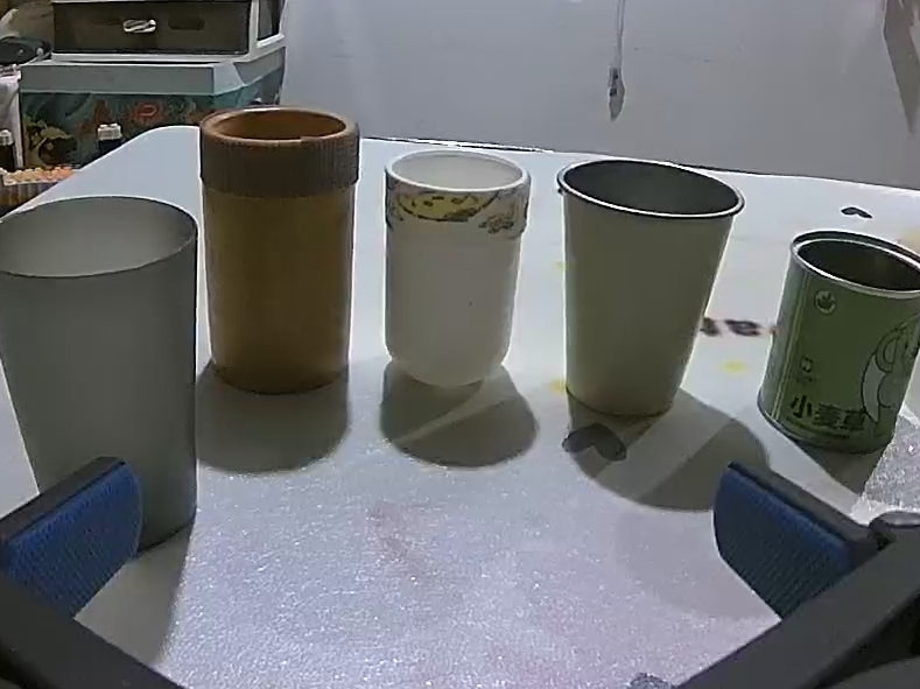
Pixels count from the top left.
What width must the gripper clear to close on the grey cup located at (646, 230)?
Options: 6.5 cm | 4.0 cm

6.5 cm

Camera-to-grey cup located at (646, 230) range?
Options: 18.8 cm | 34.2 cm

34.2 cm

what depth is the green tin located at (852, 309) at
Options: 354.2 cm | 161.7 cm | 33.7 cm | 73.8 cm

33.7 cm

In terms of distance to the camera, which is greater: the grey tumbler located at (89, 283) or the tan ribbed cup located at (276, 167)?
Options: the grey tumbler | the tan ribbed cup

the tan ribbed cup

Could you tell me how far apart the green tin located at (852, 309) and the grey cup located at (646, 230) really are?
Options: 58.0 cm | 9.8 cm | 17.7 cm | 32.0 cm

9.8 cm

